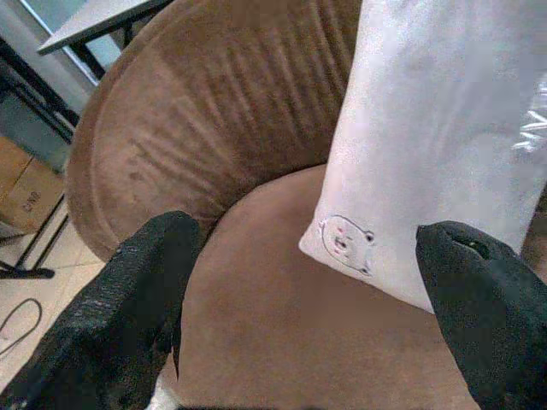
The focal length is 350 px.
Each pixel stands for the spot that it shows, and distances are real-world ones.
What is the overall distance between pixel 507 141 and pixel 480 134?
0.02 metres

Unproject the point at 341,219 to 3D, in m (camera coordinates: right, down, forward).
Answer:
(0.082, 0.019, 0.455)

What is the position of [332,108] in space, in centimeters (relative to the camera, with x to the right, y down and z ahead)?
(10.0, -18.2, 64.9)

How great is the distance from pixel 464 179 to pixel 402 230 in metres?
0.09

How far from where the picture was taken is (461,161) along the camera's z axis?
0.35m

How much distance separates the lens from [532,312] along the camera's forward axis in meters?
0.06

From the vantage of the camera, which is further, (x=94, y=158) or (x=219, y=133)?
(x=219, y=133)

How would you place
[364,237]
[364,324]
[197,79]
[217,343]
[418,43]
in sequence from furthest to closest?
[197,79] > [217,343] > [364,324] > [364,237] > [418,43]

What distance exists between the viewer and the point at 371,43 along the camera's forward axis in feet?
1.30

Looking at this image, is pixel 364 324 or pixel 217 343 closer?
pixel 364 324

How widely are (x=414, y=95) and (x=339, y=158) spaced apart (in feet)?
0.40

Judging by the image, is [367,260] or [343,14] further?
[343,14]

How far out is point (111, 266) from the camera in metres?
0.07

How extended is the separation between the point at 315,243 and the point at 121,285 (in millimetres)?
459

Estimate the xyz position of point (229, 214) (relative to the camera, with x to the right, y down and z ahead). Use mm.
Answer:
(-107, 20, 763)

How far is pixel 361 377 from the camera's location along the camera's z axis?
0.46m

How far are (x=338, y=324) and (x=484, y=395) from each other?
45.0 cm

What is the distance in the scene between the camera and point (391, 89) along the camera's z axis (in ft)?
1.24

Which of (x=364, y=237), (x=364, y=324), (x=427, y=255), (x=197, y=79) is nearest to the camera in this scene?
(x=427, y=255)

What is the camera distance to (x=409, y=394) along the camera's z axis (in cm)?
43.5

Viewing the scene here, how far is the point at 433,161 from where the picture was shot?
14.43 inches

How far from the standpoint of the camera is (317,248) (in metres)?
0.51

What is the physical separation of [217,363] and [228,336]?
43 millimetres
